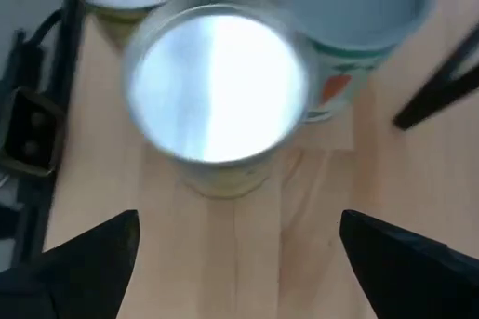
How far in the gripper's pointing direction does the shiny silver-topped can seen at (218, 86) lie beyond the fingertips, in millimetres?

17 millimetres

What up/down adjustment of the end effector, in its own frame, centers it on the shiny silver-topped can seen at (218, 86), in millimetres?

45 millimetres up

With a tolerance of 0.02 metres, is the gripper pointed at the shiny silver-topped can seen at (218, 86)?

no

